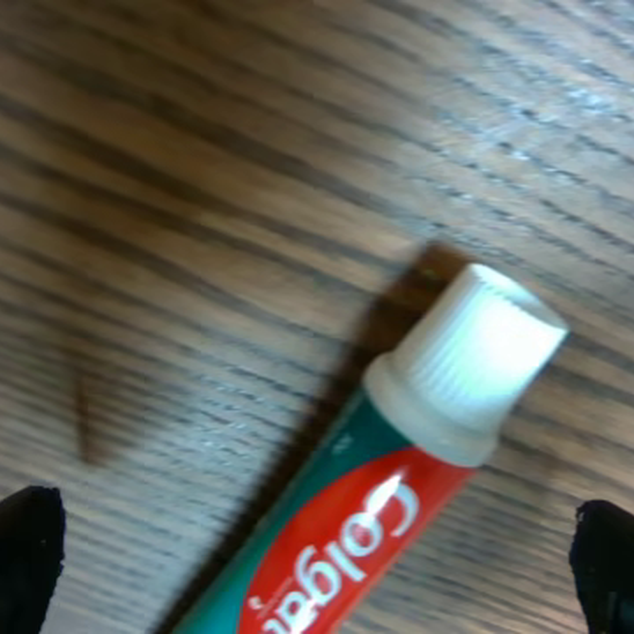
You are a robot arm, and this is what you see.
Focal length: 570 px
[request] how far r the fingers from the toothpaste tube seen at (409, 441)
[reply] 27mm
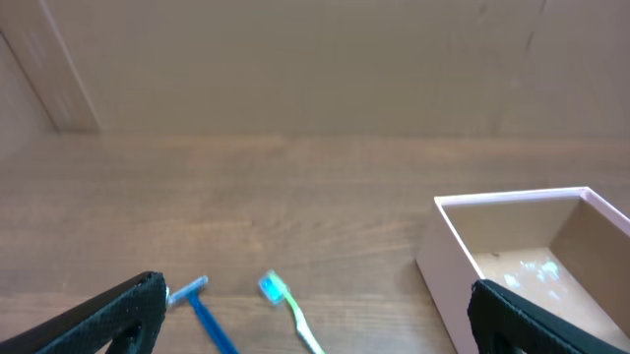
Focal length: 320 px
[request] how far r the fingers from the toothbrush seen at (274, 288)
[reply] 280mm
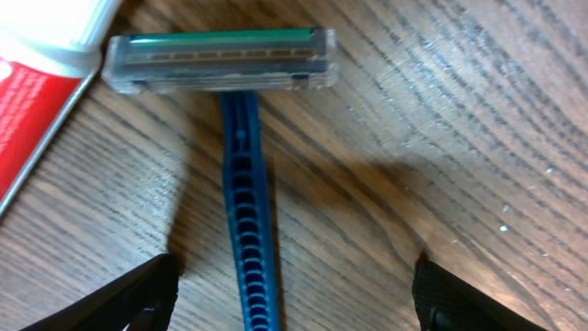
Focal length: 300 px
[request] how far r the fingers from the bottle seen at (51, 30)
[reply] 84mm
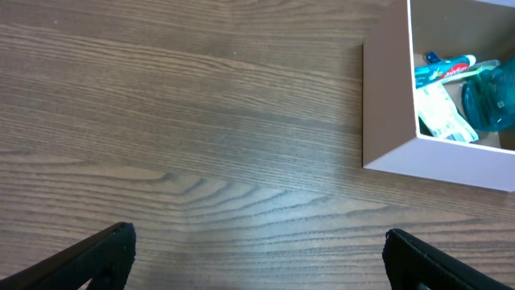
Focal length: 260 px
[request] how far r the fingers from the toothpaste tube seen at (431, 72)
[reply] 312mm
